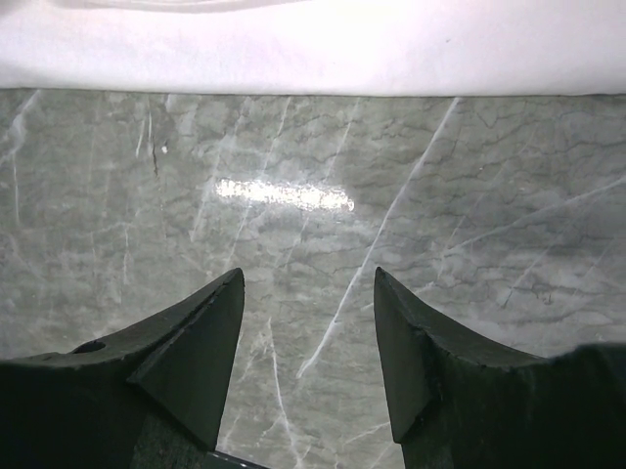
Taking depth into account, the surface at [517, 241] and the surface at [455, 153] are 54 millimetres apart.
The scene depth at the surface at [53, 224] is 290 millimetres.
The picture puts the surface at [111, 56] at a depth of 209 millimetres.
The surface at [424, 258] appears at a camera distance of 208 millimetres.
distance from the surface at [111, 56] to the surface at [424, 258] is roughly 204 millimetres
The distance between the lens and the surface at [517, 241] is 190 millimetres.
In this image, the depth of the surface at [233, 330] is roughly 133 millimetres.
